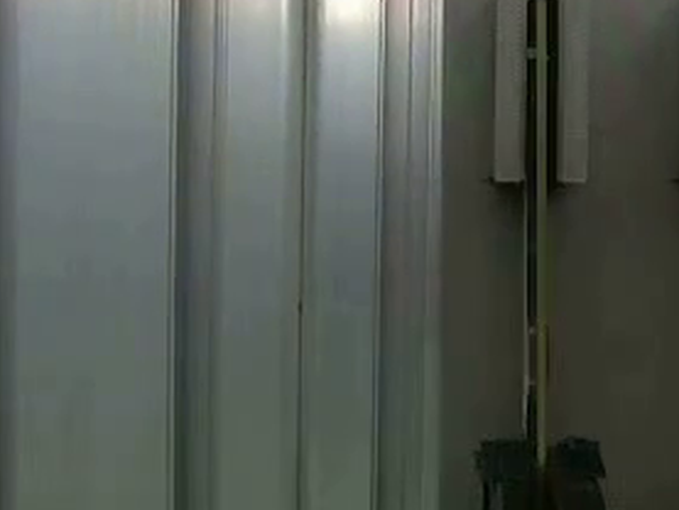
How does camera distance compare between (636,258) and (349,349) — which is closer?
(636,258)

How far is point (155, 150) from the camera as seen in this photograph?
0.632 feet

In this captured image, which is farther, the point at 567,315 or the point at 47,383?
the point at 47,383

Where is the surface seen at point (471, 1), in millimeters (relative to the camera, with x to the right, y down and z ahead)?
(24, -46, 171)

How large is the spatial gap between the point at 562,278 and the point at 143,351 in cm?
8.3

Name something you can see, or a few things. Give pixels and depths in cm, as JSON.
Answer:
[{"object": "ram", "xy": [538, 209], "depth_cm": 15.5}, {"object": "grey holder", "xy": [636, 310], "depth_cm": 17.2}]

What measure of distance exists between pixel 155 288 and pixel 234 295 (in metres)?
0.015

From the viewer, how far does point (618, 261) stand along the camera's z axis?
17.2cm

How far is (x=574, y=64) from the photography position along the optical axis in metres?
0.150

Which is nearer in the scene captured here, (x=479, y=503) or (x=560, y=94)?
(x=560, y=94)

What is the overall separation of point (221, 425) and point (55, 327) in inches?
1.47

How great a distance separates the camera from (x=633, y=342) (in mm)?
173

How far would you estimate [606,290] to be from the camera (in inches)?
6.79

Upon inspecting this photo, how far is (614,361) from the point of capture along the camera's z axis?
17.4 centimetres

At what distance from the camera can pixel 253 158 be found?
191 mm

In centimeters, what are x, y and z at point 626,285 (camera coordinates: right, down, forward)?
(5.2, 0.6, 17.2)

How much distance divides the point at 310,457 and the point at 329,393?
13mm

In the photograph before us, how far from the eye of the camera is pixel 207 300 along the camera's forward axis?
0.640ft
